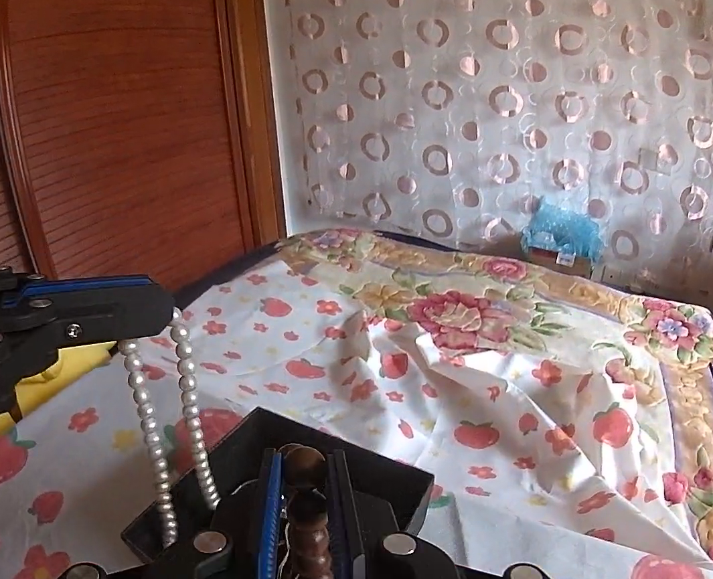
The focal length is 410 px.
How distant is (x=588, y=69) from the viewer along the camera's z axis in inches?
54.29

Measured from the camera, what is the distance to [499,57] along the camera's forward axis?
153.6 cm

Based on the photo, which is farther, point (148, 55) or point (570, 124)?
point (570, 124)

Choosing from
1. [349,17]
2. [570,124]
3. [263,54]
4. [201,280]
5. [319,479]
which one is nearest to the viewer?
[319,479]

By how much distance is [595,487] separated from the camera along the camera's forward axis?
17.10 inches

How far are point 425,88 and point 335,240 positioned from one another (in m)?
0.956

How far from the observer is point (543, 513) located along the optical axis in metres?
0.416

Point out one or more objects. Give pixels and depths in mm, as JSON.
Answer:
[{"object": "strawberry-print sheet", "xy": [507, 446], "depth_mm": 595}, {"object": "black tray", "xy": [377, 470], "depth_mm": 216}, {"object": "wooden wardrobe", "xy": [106, 112], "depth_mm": 767}]

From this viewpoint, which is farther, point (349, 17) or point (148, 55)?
point (349, 17)

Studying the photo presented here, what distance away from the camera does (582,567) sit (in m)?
0.190

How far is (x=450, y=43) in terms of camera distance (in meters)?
1.597

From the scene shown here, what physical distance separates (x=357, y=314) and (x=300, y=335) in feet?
0.506

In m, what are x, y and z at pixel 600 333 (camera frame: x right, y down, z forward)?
(0.628, 0.084, 0.924)

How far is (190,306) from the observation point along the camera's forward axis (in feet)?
2.899

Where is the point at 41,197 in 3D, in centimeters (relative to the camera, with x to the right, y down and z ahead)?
(-63.7, -22.7, 66.4)

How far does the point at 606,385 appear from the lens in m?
0.592

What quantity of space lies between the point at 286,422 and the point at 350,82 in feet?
6.470

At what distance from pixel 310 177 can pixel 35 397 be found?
190.2cm
